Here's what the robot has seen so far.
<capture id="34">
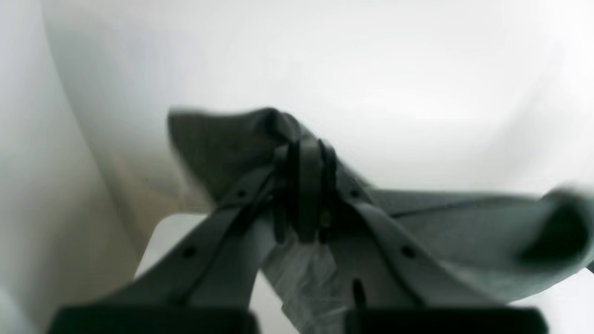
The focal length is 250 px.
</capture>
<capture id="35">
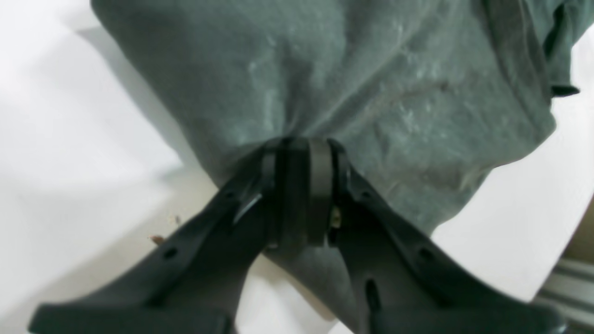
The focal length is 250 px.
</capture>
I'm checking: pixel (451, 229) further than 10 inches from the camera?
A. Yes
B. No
B.
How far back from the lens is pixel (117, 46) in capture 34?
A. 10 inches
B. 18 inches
B.
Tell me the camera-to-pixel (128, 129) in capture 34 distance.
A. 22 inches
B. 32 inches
A.
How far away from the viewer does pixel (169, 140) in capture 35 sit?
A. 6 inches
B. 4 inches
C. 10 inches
B.
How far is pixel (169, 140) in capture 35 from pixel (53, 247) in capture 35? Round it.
2 inches.
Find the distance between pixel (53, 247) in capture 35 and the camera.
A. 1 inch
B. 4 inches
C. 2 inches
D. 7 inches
B.
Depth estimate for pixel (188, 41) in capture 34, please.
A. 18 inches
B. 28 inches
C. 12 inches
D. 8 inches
A.
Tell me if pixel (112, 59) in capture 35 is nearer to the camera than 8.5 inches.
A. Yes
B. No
A.
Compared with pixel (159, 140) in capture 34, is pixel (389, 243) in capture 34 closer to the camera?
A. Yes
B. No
A.
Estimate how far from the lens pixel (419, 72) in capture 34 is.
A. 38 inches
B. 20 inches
B.
